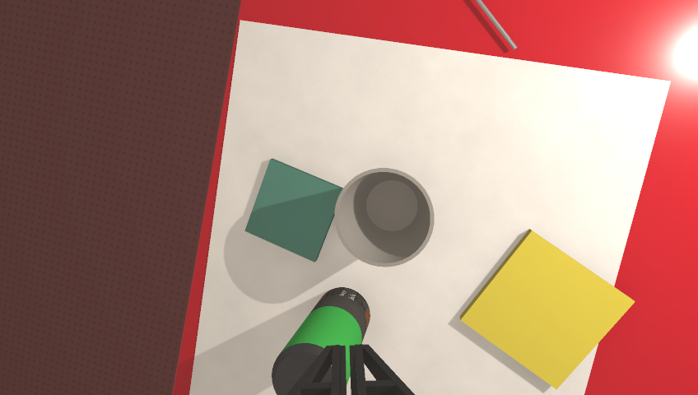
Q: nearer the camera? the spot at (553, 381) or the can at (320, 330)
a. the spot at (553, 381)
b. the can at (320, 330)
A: b.
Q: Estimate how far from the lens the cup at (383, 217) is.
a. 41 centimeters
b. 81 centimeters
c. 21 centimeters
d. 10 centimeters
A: a.
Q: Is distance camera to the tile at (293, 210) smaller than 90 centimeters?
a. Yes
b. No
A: a.
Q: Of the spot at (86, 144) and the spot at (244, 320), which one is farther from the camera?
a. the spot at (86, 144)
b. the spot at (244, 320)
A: a.
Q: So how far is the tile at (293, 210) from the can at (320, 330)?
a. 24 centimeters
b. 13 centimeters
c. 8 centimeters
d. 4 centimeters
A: b.
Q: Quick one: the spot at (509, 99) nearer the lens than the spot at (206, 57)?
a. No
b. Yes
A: b.
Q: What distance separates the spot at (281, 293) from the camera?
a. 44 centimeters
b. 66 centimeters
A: a.
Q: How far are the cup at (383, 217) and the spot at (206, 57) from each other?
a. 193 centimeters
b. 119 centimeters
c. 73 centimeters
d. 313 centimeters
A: b.
